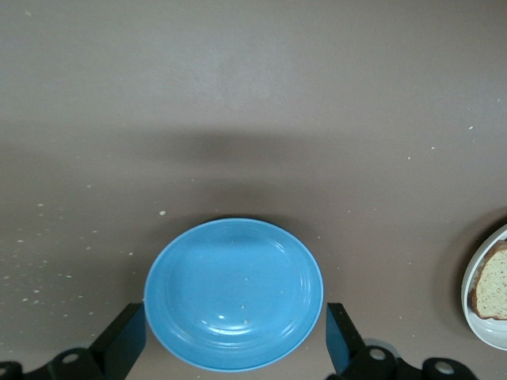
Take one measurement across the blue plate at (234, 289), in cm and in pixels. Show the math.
Physical span ~ 19.9 cm
Edges: (145, 295), (322, 295)
Span in pixels = 322 - 145 = 177 px
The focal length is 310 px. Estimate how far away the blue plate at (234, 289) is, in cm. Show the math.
Depth = focal length * physical span / span in pixels = 310 * 19.9 / 177 = 34.9 cm
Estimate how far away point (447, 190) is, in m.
0.36
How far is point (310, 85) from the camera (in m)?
0.31
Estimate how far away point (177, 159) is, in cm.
31.9
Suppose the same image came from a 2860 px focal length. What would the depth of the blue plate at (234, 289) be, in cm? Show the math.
Depth = focal length * physical span / span in pixels = 2860 * 19.9 / 177 = 321.5 cm
